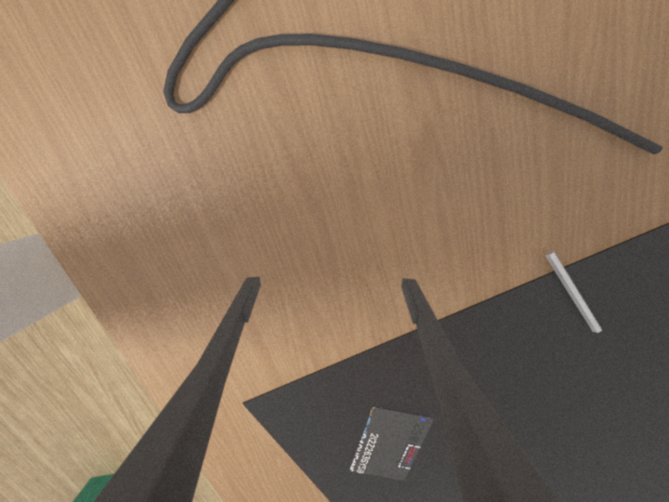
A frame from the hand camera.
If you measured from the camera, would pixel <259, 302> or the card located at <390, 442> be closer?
pixel <259, 302>
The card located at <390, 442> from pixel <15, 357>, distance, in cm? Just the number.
171.6
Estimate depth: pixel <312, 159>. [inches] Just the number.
6.5
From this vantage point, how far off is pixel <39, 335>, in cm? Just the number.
112.6
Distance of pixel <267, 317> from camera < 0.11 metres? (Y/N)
N
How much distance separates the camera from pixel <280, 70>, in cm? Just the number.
15.0
